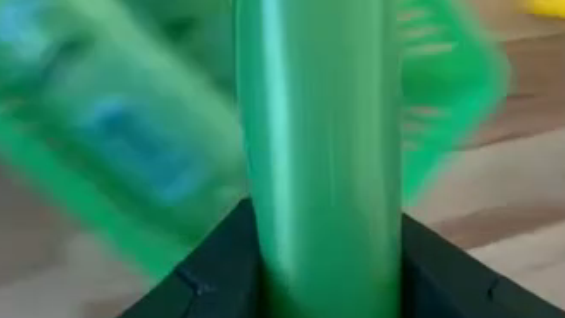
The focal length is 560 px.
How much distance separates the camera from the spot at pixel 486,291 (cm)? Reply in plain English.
The distance from the camera to the spot at pixel 486,291 is 6.9 centimetres.
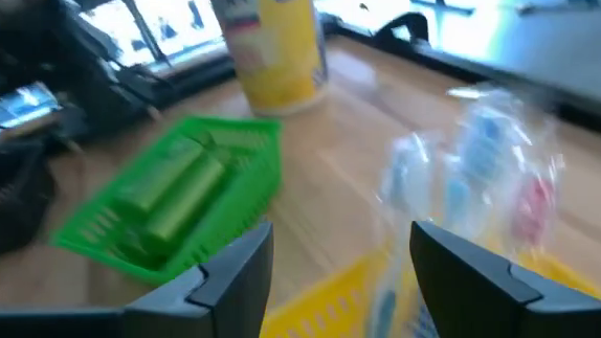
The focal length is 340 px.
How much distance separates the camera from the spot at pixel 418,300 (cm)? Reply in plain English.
The distance from the camera to the spot at pixel 418,300 is 14.4 centimetres.
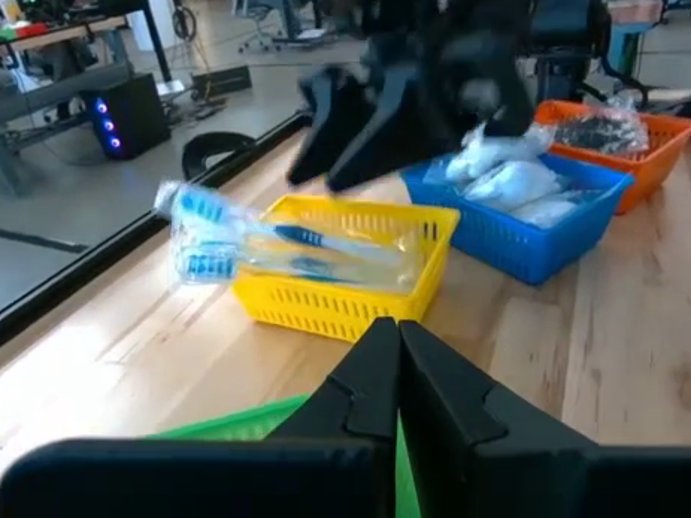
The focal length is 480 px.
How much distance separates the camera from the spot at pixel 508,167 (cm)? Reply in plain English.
The distance from the camera to the spot at pixel 508,167 is 37.4 centimetres.
